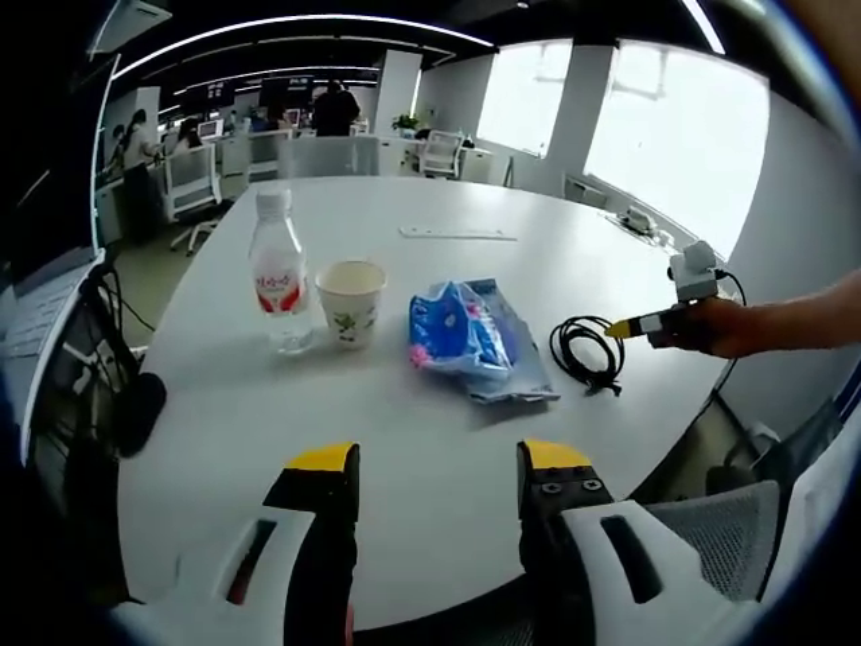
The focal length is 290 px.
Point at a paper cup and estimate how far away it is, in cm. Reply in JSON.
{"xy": [342, 308], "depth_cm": 26.6}
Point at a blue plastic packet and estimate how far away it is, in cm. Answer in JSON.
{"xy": [455, 339], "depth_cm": 30.7}
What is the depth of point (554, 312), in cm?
44.4
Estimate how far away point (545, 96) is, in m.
2.652
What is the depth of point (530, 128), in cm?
304.2
